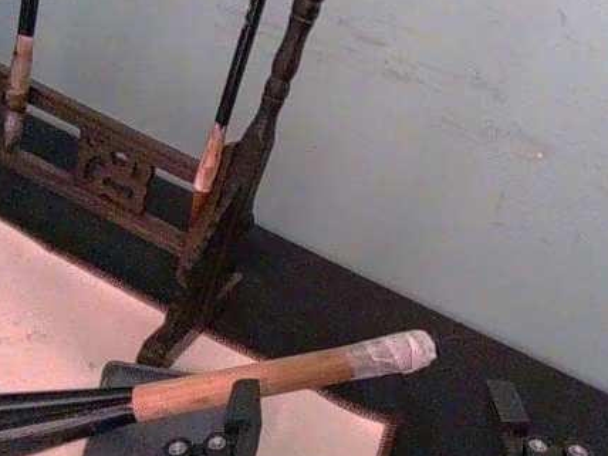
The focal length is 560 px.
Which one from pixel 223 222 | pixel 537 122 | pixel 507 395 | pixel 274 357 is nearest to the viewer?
pixel 507 395

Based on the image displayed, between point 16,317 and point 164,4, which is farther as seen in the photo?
point 164,4

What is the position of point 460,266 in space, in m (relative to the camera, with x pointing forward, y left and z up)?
(0.455, -0.130, -0.032)

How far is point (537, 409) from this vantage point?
39.4 centimetres

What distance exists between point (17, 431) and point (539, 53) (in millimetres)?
372

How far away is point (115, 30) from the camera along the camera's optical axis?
0.485 meters

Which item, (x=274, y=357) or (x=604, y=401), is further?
(x=604, y=401)

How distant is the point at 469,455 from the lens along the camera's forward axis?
341 mm

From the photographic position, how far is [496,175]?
1.373 feet

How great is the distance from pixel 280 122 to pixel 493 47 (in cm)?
17.7

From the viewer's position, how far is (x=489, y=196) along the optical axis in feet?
1.399

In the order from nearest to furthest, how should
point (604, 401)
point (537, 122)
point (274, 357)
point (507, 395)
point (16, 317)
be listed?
point (507, 395) → point (16, 317) → point (274, 357) → point (537, 122) → point (604, 401)

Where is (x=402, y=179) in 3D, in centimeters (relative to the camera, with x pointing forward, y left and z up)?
(44.5, -8.0, 3.9)

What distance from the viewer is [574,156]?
1.292 ft

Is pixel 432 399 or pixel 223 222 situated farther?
pixel 432 399

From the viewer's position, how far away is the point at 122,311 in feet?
1.147

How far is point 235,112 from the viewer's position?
1.560ft

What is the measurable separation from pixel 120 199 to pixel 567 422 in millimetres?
342

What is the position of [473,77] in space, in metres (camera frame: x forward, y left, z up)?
(0.398, -0.124, 0.110)

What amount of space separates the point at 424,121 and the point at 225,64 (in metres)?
0.169

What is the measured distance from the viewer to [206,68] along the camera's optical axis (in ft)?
1.540

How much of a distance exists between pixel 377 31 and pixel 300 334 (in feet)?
0.747

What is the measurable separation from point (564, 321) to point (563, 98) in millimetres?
181
